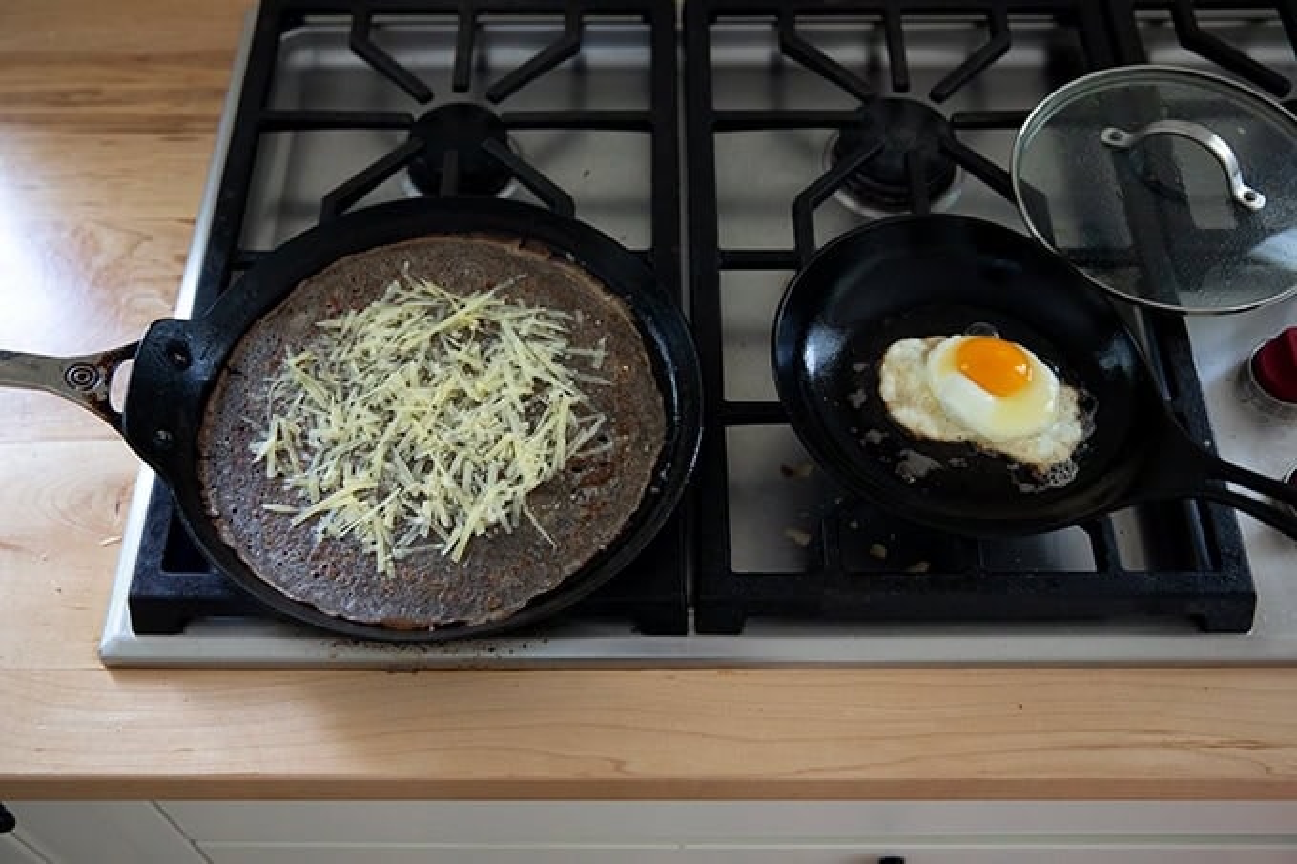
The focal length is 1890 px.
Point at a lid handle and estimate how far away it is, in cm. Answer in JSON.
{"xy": [1200, 138], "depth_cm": 106.0}
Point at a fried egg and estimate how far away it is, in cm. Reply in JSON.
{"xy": [983, 397], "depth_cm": 96.0}
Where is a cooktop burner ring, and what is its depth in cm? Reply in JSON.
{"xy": [895, 157], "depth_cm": 106.9}
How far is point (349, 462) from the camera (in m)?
0.933
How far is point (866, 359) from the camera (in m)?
0.993
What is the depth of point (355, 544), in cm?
90.9
